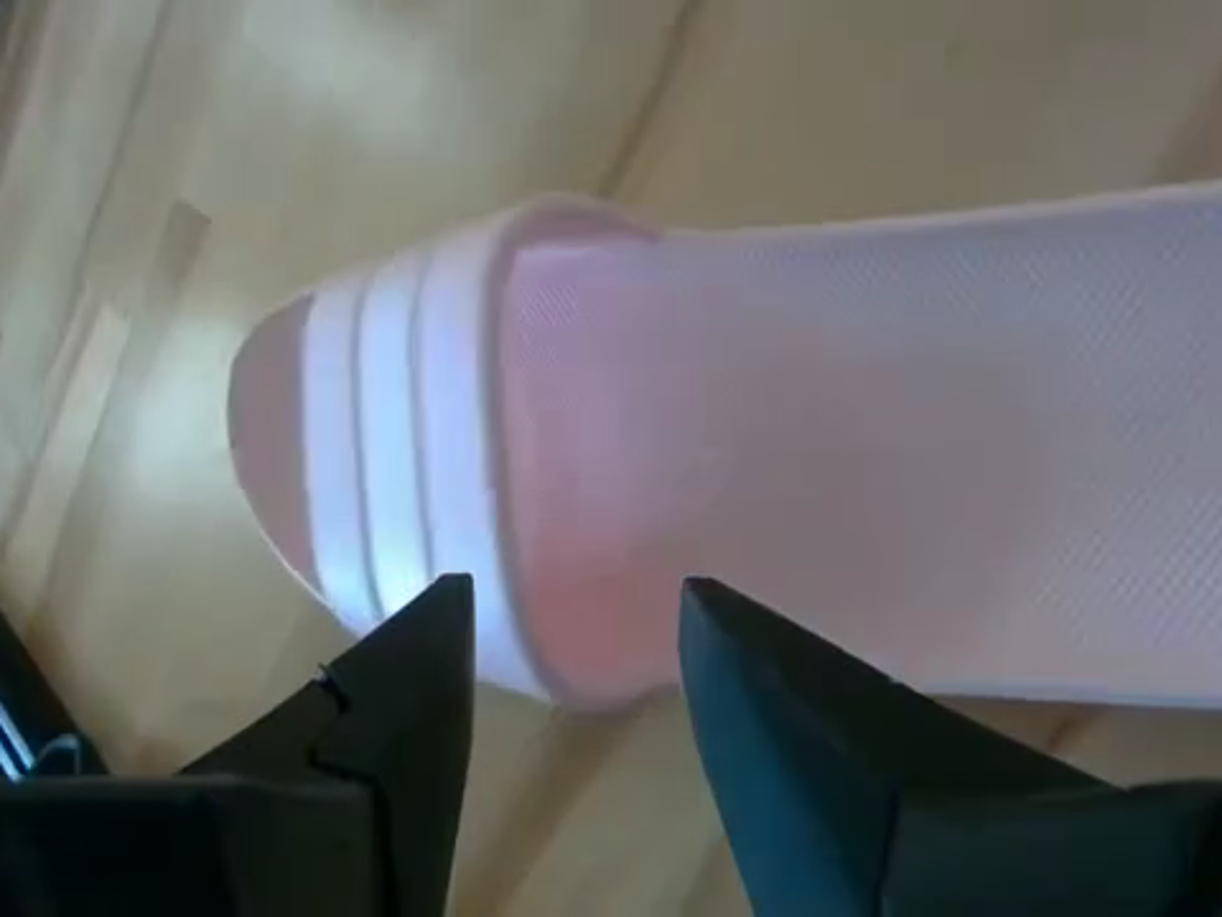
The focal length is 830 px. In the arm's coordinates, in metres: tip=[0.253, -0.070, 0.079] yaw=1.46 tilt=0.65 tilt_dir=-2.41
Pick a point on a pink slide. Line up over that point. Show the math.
Pink slide: at (940, 424)
Going straight down, the gripper lands at: (742, 572)
Offset right in the image ≈ 0.041 m
Offset up in the image ≈ 0.029 m
Image right, in the arm's axes = (cos(yaw), sin(yaw)) = (cos(1.46), sin(1.46)) = (0.111, 0.994)
Image up, in the arm's axes = (-sin(yaw), cos(yaw)) = (-0.994, 0.111)
Move = offset right * image right + offset up * image up = 0.041 * (0.111, 0.994) + 0.029 * (-0.994, 0.111) = (-0.024, 0.044) m
Goal = tip + move = (0.253, -0.070) + (-0.024, 0.044) = (0.229, -0.026) m
Distance to move = sqrt((-0.024)^2 + 0.044^2) = 0.050 m
Lined up to begin with (within 0.02 m)? 0.050 >= 0.02, so no
